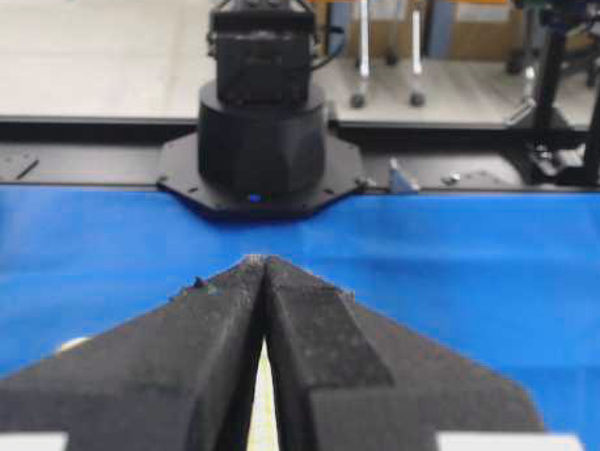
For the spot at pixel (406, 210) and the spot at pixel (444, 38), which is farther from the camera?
The spot at pixel (444, 38).
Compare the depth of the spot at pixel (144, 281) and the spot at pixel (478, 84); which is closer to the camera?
The spot at pixel (144, 281).
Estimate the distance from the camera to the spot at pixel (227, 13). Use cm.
70.1 cm.
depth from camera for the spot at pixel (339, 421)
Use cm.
7.6 cm.
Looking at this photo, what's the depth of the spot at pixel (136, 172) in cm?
85.8 cm.
